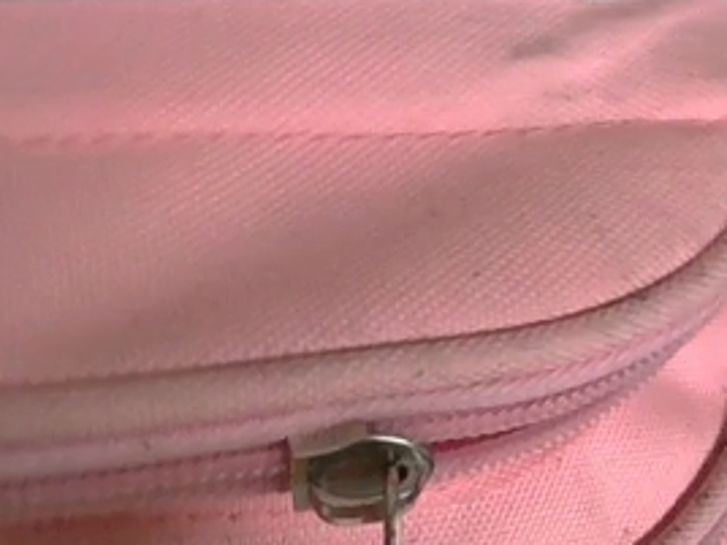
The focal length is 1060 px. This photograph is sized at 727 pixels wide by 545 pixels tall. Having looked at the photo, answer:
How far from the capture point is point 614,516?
12.8cm

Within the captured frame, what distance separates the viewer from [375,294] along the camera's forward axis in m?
0.113

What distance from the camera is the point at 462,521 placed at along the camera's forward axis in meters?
0.122

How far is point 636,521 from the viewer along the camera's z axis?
12.9 cm

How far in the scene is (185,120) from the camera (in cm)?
12.0

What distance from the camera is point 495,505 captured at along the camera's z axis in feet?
0.404

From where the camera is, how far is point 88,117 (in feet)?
0.389

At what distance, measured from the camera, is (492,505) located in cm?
12.3
